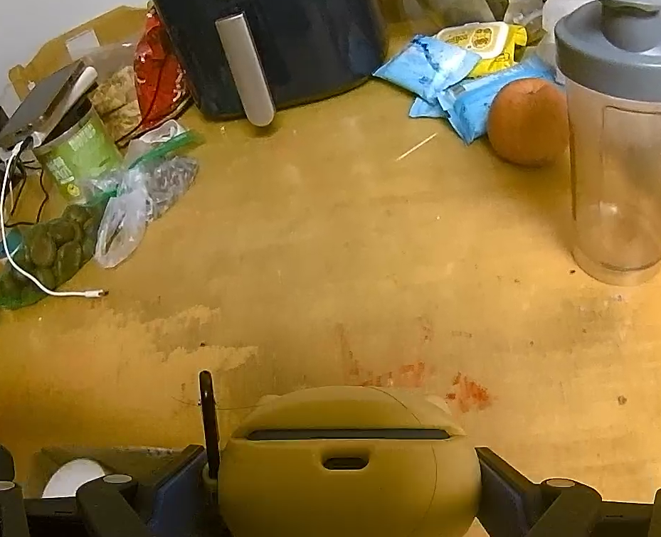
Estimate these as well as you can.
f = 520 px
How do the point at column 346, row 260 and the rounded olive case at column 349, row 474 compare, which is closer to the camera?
the rounded olive case
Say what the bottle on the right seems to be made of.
Clear plastic
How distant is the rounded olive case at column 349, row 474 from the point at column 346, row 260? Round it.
~32 cm
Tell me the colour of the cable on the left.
White
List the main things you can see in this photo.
There is a dark appliance with a handle, a lidded shaker bottle, a round orange-brown fruit, some blue and yellow packets, plastic bags, a green container, a white cable and a rounded olive-yellow case on a table.
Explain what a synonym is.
A synonym is a word that means the same, or nearly the same, as another word.
